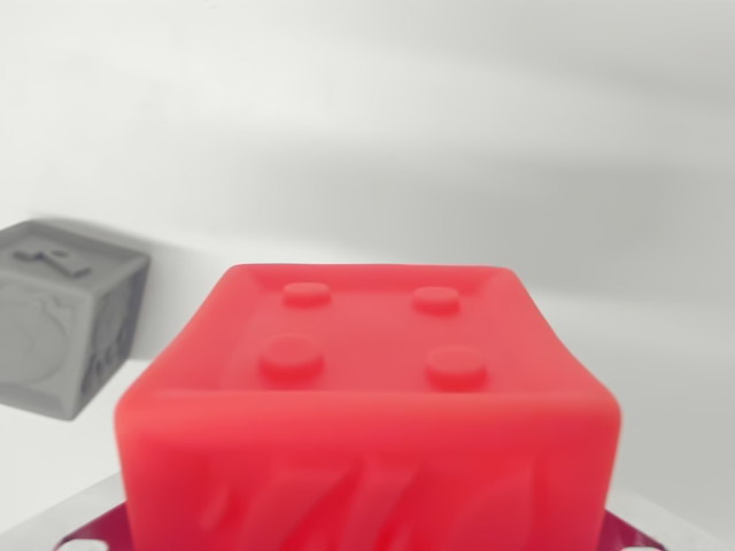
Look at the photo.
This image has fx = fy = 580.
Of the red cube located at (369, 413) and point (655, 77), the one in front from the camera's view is the red cube located at (369, 413).
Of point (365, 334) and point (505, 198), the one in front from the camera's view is point (365, 334).
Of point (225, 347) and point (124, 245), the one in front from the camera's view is point (225, 347).
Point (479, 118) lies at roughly two hundred thirty-eight millimetres from the camera.
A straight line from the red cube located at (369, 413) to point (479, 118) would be one hundred ninety-five millimetres long.
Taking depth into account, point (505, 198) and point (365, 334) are one hundred eighty millimetres apart.
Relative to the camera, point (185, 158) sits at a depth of two hundred forty-three millimetres.
